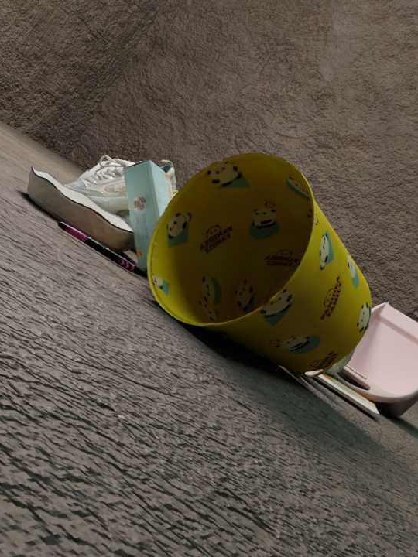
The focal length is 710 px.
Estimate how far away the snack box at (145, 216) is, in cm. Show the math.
Endpoints: (132, 164), (146, 270)
True span: about 16.5 cm
Span in the image = sqrt((146 - 132)^2 + (270 - 164)^2) = 107 px
Depth = focal length * true span / span in the image = 710 * 16.5 / 107 = 109.5 cm
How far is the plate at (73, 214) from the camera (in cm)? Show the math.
Endpoints: (28, 181), (133, 245)
True span: about 19.6 cm
Span in the image = sqrt((133 - 28)^2 + (245 - 181)^2) = 123 px
Depth = focal length * true span / span in the image = 710 * 19.6 / 123 = 113.1 cm
